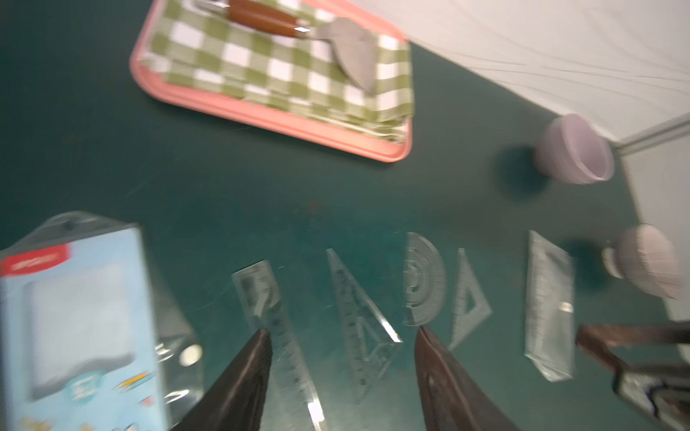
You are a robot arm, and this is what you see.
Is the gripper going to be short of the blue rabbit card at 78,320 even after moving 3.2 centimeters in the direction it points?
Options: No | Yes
Yes
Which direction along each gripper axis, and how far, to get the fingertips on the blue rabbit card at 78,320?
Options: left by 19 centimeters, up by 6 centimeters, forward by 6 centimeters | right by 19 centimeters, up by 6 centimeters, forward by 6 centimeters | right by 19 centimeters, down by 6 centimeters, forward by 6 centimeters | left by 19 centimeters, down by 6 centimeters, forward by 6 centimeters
left by 19 centimeters, down by 6 centimeters, forward by 6 centimeters
